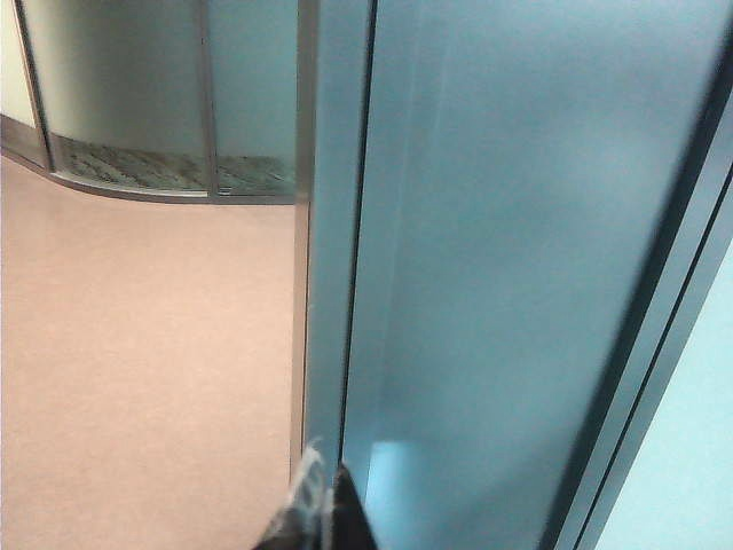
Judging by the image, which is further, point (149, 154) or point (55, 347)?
point (149, 154)

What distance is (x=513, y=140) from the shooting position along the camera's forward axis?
0.312 meters

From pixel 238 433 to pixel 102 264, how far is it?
1039 mm

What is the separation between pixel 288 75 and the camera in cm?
239.6

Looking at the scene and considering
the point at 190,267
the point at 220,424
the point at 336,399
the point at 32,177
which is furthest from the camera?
the point at 32,177

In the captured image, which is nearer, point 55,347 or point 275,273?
point 55,347

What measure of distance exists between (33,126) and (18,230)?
0.635m

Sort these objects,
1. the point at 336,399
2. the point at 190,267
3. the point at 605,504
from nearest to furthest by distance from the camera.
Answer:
the point at 336,399 < the point at 605,504 < the point at 190,267

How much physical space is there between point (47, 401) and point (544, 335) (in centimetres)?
138.1

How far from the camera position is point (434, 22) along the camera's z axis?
26.8 cm

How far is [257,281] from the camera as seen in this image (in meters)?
1.950

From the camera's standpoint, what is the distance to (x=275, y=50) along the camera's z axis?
233.3cm

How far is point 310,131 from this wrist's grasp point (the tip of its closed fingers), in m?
0.223

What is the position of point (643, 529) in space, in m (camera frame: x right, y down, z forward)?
(0.268, 0.254, 0.523)

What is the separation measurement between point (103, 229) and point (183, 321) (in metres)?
0.799

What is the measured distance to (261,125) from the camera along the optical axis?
8.134 ft

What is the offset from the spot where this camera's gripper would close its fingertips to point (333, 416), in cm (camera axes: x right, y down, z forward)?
(-2.1, 6.3, 28.0)

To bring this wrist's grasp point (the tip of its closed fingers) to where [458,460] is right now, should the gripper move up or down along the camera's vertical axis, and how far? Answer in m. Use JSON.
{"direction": "down", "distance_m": 0.117}

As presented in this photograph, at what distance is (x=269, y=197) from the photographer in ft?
8.605

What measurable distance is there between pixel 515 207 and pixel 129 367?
4.661 ft

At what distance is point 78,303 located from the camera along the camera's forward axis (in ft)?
5.667

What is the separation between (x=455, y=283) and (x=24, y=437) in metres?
1.312

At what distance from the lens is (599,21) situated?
0.957 ft

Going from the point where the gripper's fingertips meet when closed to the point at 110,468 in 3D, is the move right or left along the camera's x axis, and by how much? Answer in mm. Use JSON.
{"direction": "left", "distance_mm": 595}

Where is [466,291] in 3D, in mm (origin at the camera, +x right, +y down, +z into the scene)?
(62, 10, 357)

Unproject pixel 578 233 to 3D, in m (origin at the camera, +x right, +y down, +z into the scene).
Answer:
(0.139, -0.030, 0.359)

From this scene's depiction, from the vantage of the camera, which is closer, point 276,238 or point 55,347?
point 55,347
